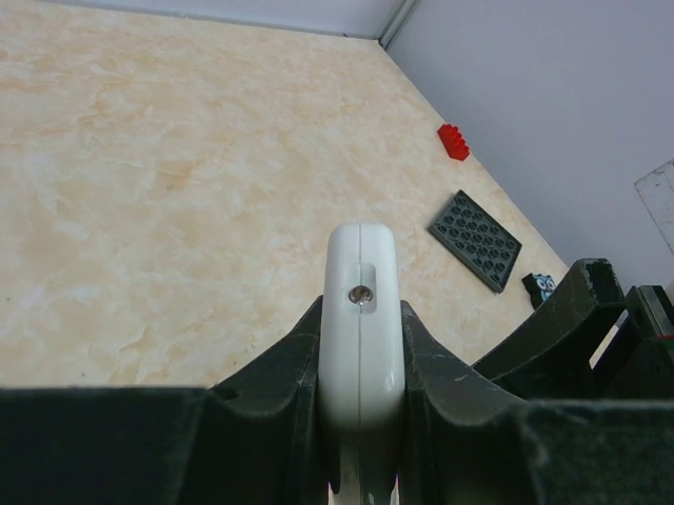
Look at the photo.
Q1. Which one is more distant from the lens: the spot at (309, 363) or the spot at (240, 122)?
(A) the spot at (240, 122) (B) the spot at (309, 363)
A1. (A)

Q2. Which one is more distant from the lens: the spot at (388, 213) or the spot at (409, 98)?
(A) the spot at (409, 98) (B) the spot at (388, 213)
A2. (A)

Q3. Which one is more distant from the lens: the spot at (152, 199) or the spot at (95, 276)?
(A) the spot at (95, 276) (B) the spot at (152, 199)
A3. (B)

